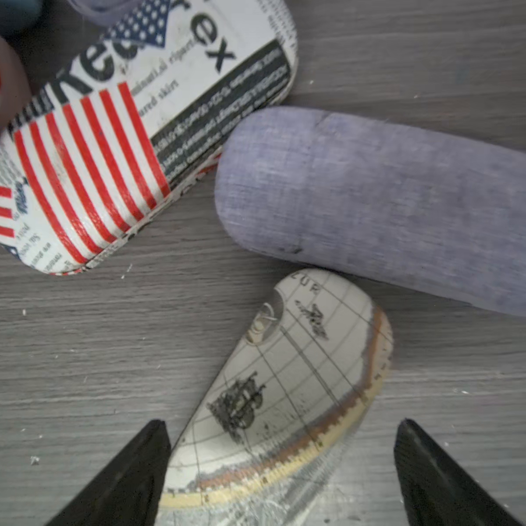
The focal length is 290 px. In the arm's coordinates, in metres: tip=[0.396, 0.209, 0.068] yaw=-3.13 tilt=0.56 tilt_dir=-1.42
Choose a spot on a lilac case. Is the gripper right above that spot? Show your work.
Lilac case: at (408, 210)
Going straight down, the gripper lands at: (293, 405)
Offset right in the image ≈ 0.045 m
Offset up in the image ≈ 0.072 m
Image right, in the arm's axes = (cos(yaw), sin(yaw)) = (cos(-3.13), sin(-3.13)) = (-1.000, -0.012)
Image up, in the arm's axes = (-sin(yaw), cos(yaw)) = (0.012, -1.000)
Move = offset right × image right + offset up × image up = 0.045 × (-1.000, -0.012) + 0.072 × (0.012, -1.000) = (-0.044, -0.073) m
Target = tip + move = (0.396, 0.209) + (-0.044, -0.073) = (0.352, 0.136) m
Length of the move = √((-0.044)² + (-0.073)²) = 0.085 m
Lined up (within 0.02 m)? 0.085 ≥ 0.02, so no
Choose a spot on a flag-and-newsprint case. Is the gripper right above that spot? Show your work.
Flag-and-newsprint case: at (108, 151)
Going straight down, the gripper lands at: (293, 405)
Offset right in the image ≈ -0.078 m
Offset up in the image ≈ 0.098 m
Image right, in the arm's axes = (cos(yaw), sin(yaw)) = (cos(-3.13), sin(-3.13)) = (-1.000, -0.012)
Image up, in the arm's axes = (-sin(yaw), cos(yaw)) = (0.012, -1.000)
Move = offset right × image right + offset up × image up = -0.078 × (-1.000, -0.012) + 0.098 × (0.012, -1.000) = (0.079, -0.097) m
Target = tip + move = (0.396, 0.209) + (0.079, -0.097) = (0.475, 0.112) m
Length of the move = √(0.079² + (-0.097)²) = 0.125 m
Lined up (within 0.02 m)? 0.125 ≥ 0.02, so no
